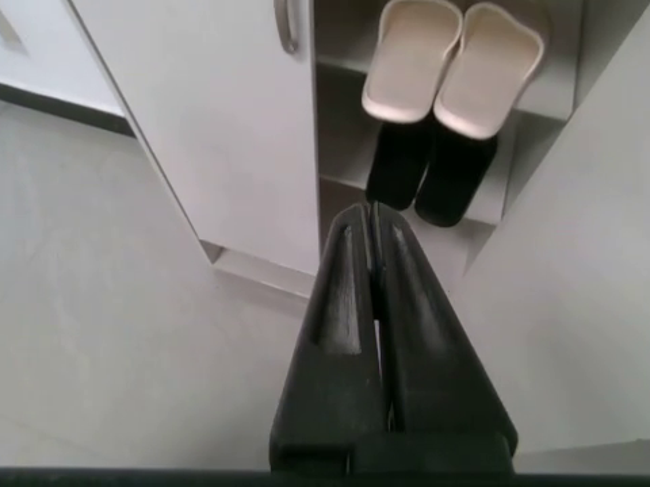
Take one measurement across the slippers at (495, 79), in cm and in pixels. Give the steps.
Physical size ≈ 8.2 cm
Edge pixels: (455, 56), (519, 94)
Size in the image = √((519 − 455)² + (94 − 56)²) = 74 px
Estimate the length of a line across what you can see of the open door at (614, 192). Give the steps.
Physical size ≈ 33.2 cm
Edge pixels: (614, 57), (614, 441)
Size in the image = 441 − 57 = 384 px
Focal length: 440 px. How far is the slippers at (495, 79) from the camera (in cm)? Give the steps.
Depth = focal length × physical size / size in the image = 440 × 8.2 / 74 = 48.8 cm
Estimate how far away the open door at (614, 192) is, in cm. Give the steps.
Depth = focal length × physical size / size in the image = 440 × 33.2 / 384 = 38.0 cm
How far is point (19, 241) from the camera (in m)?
1.122
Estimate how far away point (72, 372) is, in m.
0.990
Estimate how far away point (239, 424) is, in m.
0.949
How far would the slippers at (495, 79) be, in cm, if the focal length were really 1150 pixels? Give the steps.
Depth = focal length × physical size / size in the image = 1150 × 8.2 / 74 = 127.4 cm
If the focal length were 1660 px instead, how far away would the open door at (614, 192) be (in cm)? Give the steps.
Depth = focal length × physical size / size in the image = 1660 × 33.2 / 384 = 143.5 cm
